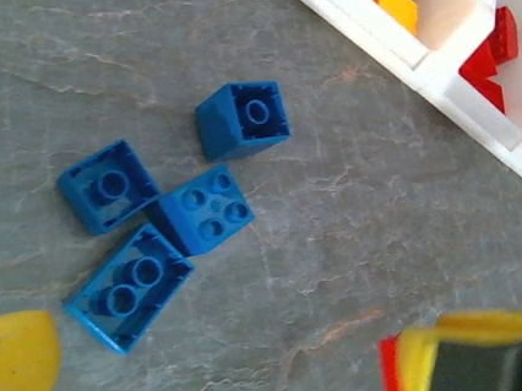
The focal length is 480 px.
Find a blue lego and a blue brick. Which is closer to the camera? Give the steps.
Blue lego: at (242, 121), depth ≈ 24.9 cm
Blue brick: at (119, 303), depth ≈ 20.9 cm
Comparison: 20.9 < 24.9
Closer to the camera: blue brick
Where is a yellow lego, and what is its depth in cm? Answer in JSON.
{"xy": [393, 0], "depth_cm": 35.7}
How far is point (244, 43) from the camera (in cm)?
30.9
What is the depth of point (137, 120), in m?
0.254
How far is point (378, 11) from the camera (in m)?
0.325
